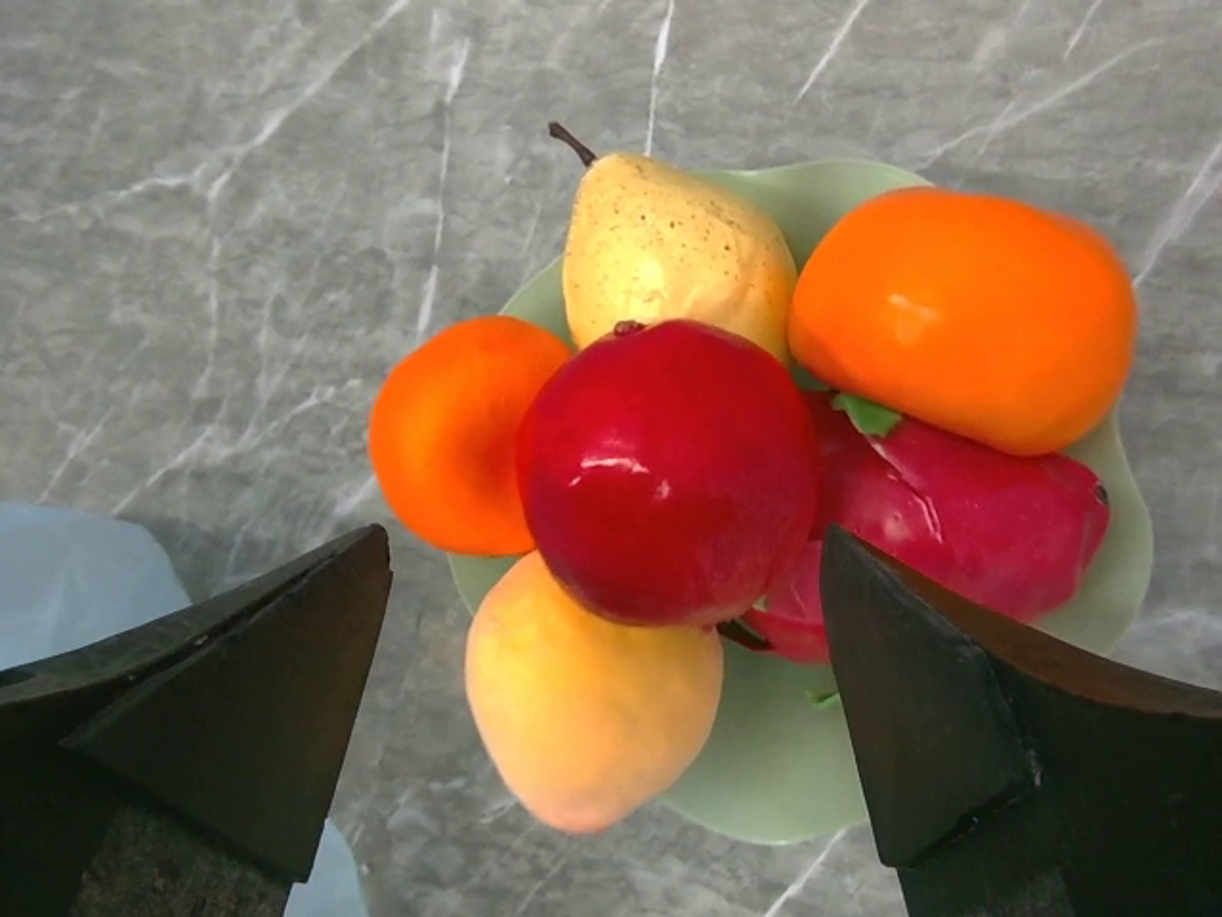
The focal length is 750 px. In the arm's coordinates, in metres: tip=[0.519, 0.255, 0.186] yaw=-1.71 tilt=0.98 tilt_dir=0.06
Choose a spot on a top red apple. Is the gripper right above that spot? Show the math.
Top red apple: pixel (667, 467)
Going straight down, the gripper lands at: (626, 544)
Gap right in the picture ≈ 0.010 m
Gap up in the picture ≈ 0.017 m
Picture right, in the arm's axes = (cos(yaw), sin(yaw)) = (cos(-1.71), sin(-1.71)) = (-0.139, -0.990)
Picture up, in the arm's axes = (-sin(yaw), cos(yaw)) = (0.990, -0.139)
Move = gap right * picture right + gap up * picture up = 0.010 * (-0.139, -0.990) + 0.017 * (0.990, -0.139) = (0.015, -0.012) m
Goal = tip + move = (0.519, 0.255) + (0.015, -0.012) = (0.534, 0.243) m
Distance to move = sqrt(0.015^2 + (-0.012)^2) = 0.019 m
Lined up (within 0.02 m)? 0.019 < 0.02, so yes
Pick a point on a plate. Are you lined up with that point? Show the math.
Plate: pixel (764, 774)
Going straight down, the gripper lands at: (626, 544)
Gap right in the picture ≈ 0.017 m
Gap up in the picture ≈ -0.083 m
Picture right, in the arm's axes = (cos(yaw), sin(yaw)) = (cos(-1.71), sin(-1.71)) = (-0.139, -0.990)
Picture up, in the arm's axes = (-sin(yaw), cos(yaw)) = (0.990, -0.139)
Move = gap right * picture right + gap up * picture up = 0.017 * (-0.139, -0.990) + (-0.083) * (0.990, -0.139) = (-0.085, -0.005) m
Goal = tip + move = (0.519, 0.255) + (-0.085, -0.005) = (0.434, 0.250) m
Distance to move = sqrt((-0.085)^2 + (-0.005)^2) = 0.085 m
Lined up (within 0.02 m)? 0.085 >= 0.02, so no
